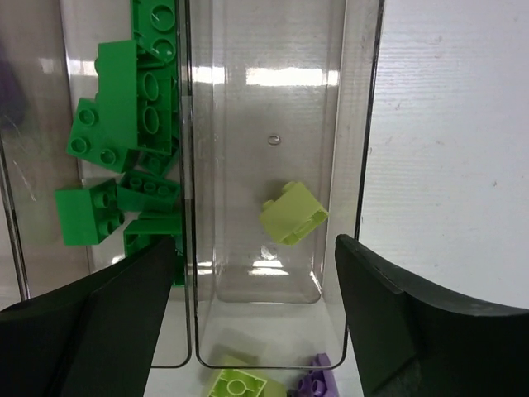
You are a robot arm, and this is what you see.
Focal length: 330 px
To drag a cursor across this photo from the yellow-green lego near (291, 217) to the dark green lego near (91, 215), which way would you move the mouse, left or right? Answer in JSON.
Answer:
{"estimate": "left"}
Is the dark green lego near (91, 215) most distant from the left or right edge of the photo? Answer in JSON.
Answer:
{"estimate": "right"}
